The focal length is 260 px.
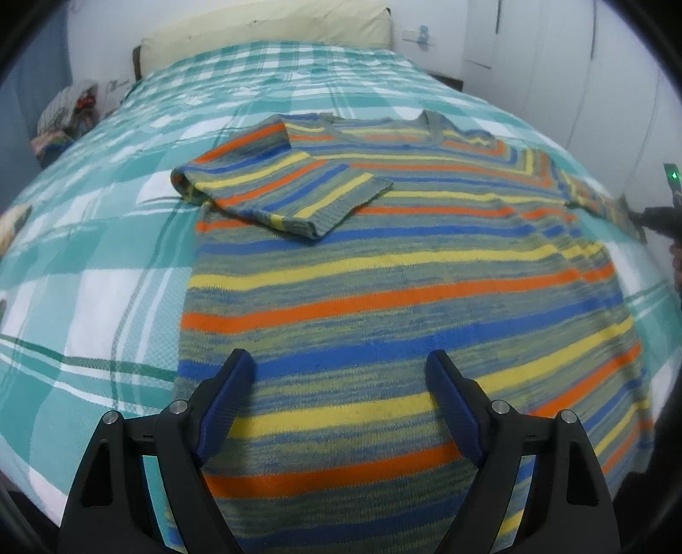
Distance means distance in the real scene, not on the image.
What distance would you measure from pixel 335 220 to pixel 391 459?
0.146 metres

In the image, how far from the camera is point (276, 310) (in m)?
0.131

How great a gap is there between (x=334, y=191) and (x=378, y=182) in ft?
0.133

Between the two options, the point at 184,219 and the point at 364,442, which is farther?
the point at 184,219

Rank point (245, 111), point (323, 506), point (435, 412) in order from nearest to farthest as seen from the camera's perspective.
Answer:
point (323, 506) → point (435, 412) → point (245, 111)

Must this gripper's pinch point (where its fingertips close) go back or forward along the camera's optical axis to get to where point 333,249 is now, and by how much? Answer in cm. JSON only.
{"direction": "forward", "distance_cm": 2.8}

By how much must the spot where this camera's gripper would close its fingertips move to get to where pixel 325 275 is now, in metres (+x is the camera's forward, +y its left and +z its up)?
(0.015, 0.007, 0.039)

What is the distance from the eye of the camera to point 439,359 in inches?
3.97

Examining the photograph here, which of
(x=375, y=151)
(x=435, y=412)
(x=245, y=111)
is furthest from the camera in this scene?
(x=245, y=111)

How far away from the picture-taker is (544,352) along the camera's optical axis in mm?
115

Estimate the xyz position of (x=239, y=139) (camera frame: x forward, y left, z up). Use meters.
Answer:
(0.220, 0.098, 0.143)

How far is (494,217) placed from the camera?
0.188 meters

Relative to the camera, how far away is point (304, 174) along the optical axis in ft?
0.716

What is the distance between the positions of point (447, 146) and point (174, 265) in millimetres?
326

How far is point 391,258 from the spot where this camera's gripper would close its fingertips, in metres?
0.063

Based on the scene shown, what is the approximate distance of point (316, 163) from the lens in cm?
23.2

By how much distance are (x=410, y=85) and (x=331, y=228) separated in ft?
2.303

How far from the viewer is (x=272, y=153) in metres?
0.239

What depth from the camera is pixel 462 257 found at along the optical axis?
156mm

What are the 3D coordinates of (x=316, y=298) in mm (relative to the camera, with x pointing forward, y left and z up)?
(136, 12, -8)

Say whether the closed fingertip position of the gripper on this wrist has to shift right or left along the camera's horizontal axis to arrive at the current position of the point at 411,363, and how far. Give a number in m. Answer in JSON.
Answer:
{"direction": "right", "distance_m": 0.034}

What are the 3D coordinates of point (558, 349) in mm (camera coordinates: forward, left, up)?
(115, -135, -40)

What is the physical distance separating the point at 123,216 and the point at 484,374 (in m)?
0.323

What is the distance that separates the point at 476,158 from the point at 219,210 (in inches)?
11.66

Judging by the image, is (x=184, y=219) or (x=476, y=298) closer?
(x=476, y=298)

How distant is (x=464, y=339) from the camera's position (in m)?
0.122

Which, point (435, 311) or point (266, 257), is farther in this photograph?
point (266, 257)
